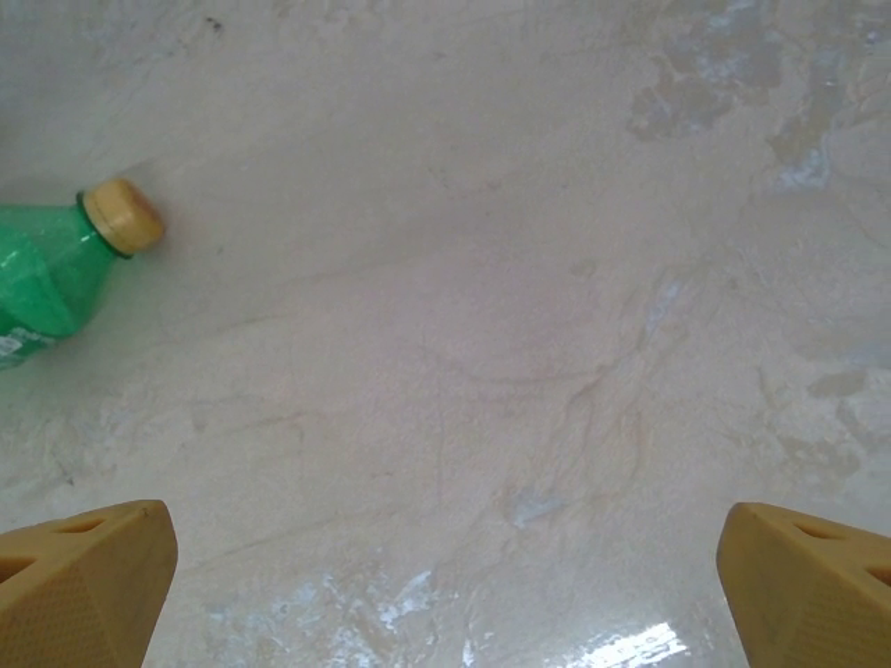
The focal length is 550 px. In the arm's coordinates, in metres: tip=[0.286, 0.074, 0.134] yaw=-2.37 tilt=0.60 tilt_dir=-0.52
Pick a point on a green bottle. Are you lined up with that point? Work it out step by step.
Green bottle: pixel (60, 251)
Spot straight below the gripper: (507, 452)
Offset right in the image ≈ -0.179 m
Offset up in the image ≈ 0.080 m
Image right, in the arm's axes = (cos(yaw), sin(yaw)) = (cos(-2.37), sin(-2.37)) = (-0.717, -0.697)
Image up, in the arm's axes = (-sin(yaw), cos(yaw)) = (0.697, -0.717)
Move = offset right * image right + offset up * image up = -0.179 * (-0.717, -0.697) + 0.080 * (0.697, -0.717) = (0.184, 0.067) m
Target = tip + move = (0.286, 0.074) + (0.184, 0.067) = (0.470, 0.141) m
Length of the move = sqrt(0.184^2 + 0.067^2) = 0.196 m
Lined up (within 0.02 m)? 0.196 >= 0.02, so no
